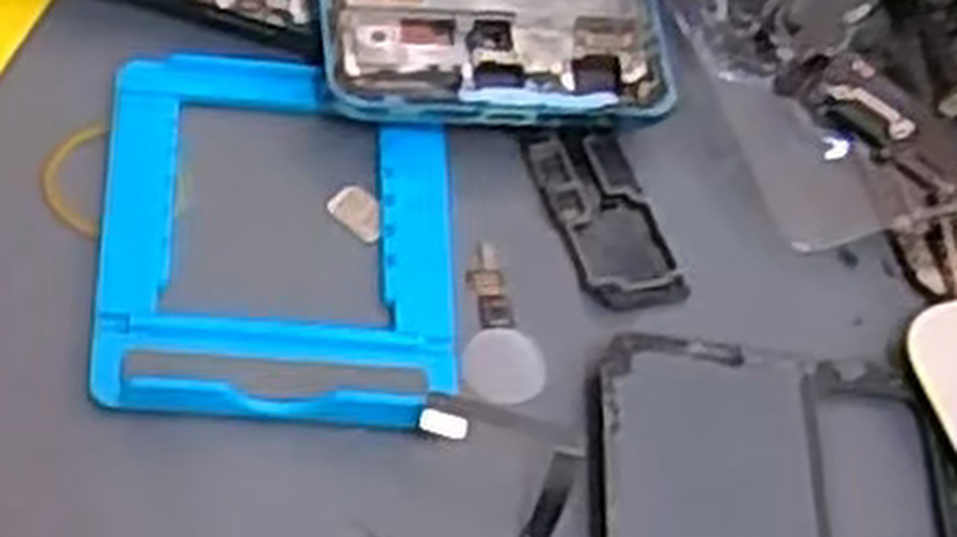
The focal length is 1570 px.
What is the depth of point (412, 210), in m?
0.312
